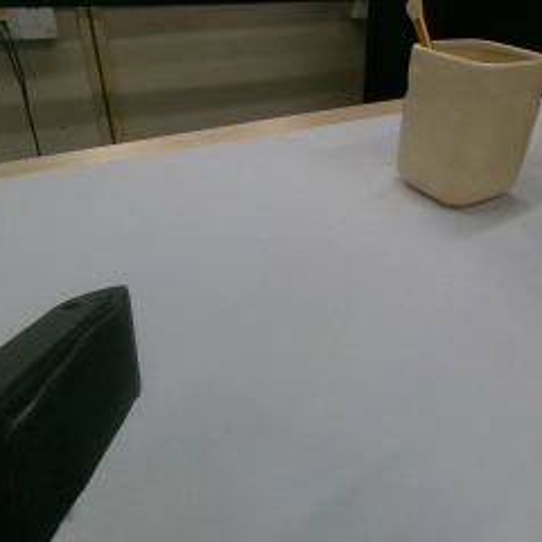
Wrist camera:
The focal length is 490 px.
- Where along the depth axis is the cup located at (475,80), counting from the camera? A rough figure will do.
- 33 cm
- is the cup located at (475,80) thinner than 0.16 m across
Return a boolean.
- true
